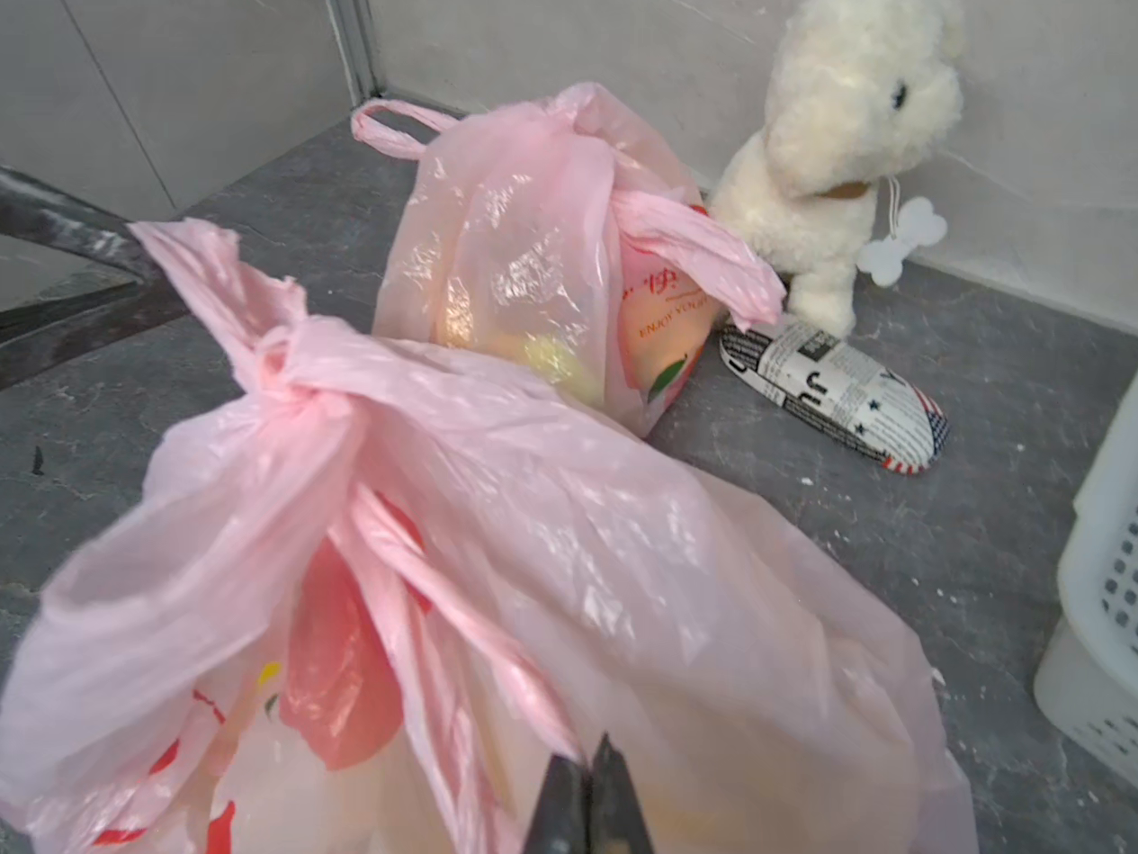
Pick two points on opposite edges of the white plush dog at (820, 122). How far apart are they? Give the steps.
Actual size ~ 9.2 cm
Endpoints: (768, 96), (909, 167)
Size in the image = sqrt((909 - 768)**2 + (167 - 96)**2) = 158 px
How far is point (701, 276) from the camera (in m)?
0.289
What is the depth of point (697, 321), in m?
0.375
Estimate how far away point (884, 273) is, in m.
0.421
